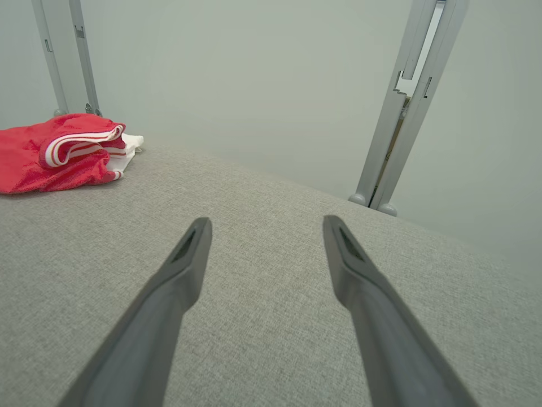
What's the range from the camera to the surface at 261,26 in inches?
That's 23.5 in.
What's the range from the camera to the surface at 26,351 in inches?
That's 6.0 in.
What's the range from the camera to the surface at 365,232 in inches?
That's 11.7 in.
